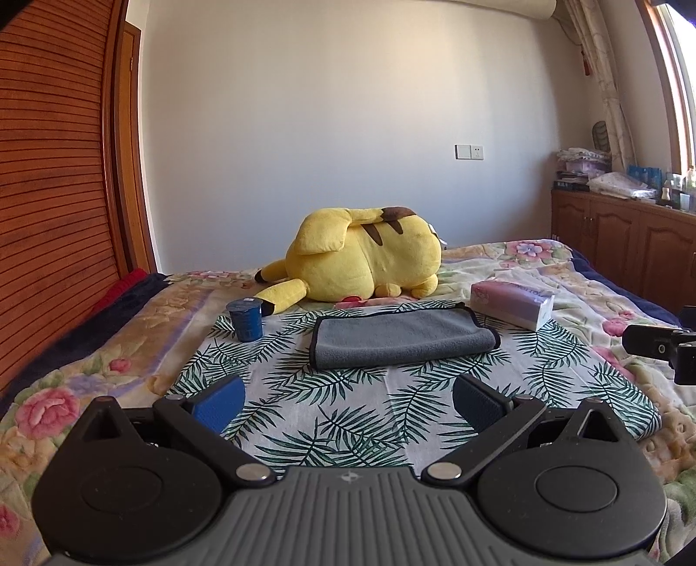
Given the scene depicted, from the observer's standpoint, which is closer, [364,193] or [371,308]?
[371,308]

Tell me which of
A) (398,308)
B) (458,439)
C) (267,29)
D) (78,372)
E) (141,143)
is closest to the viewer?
(458,439)

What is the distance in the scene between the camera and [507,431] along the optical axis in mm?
73

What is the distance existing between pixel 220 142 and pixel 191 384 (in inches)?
61.79

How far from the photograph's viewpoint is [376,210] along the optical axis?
0.773m

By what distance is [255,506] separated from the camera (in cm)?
4.9

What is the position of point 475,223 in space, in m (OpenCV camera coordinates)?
(0.721, -0.457, 1.754)

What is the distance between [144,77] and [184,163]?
0.713 metres

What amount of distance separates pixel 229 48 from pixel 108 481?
2.061 metres

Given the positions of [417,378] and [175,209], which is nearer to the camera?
[417,378]

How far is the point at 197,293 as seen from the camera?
0.807 m

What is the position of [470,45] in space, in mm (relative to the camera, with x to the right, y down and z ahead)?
(694, -1503, 1361)

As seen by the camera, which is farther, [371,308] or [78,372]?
[371,308]

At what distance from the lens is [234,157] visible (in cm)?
157.5

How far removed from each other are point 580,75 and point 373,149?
5.322 feet

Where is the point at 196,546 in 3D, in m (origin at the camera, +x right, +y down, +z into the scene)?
(-0.025, 0.040, 0.037)

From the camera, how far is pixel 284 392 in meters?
0.408

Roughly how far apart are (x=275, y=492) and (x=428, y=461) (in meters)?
0.279

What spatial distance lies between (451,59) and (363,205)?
3.422 ft

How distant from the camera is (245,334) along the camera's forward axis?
558 millimetres

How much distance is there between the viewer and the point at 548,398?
1.135 feet

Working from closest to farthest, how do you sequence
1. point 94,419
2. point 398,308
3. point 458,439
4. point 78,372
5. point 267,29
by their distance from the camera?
point 94,419
point 458,439
point 78,372
point 398,308
point 267,29

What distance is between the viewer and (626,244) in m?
1.098
